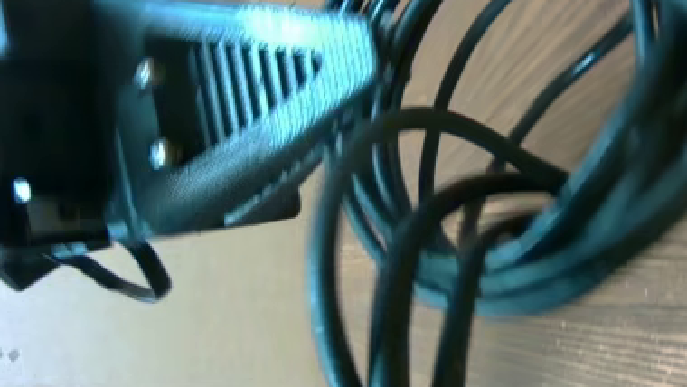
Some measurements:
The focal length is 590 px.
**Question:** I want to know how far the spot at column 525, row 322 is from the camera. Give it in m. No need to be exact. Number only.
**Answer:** 0.33

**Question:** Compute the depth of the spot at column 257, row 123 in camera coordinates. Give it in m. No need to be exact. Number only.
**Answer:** 0.15

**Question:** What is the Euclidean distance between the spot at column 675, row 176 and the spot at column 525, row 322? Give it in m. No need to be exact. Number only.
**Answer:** 0.24

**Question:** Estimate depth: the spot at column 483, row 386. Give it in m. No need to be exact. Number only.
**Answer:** 0.37

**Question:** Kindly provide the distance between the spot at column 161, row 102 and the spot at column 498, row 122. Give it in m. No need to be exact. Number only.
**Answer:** 0.28

